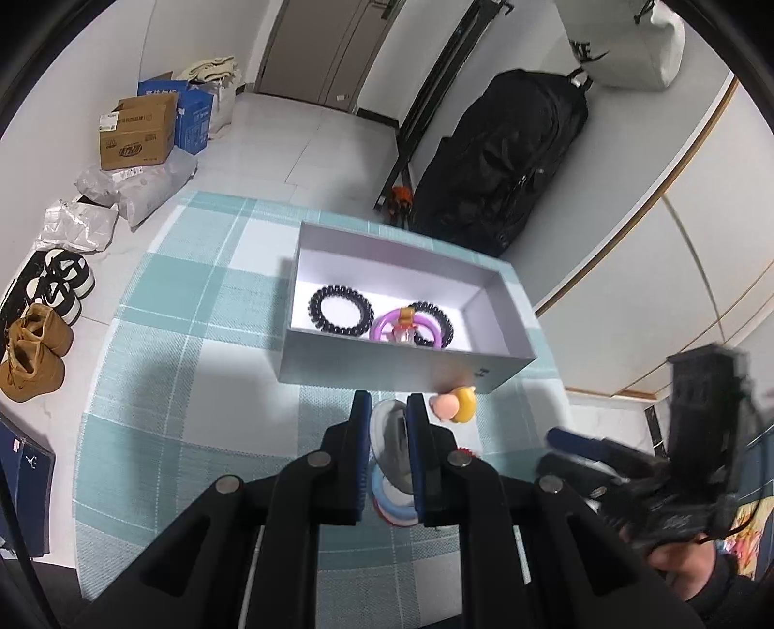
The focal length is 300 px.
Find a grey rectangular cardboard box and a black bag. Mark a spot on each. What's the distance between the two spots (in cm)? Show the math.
Grey rectangular cardboard box: pixel (436, 282), depth ≈ 26.6 cm
Black bag: pixel (479, 188), depth ≈ 44.9 cm
Gap across the image ≈ 22.6 cm
Depth gap = 44.9 − 26.6 = 18.3 cm
Straight-line distance = √(gap across the image² + depth gap²) = √(22.6² + 18.3²) = 29.1 cm
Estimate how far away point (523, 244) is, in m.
0.516
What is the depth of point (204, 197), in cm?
25.4
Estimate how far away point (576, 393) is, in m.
0.851
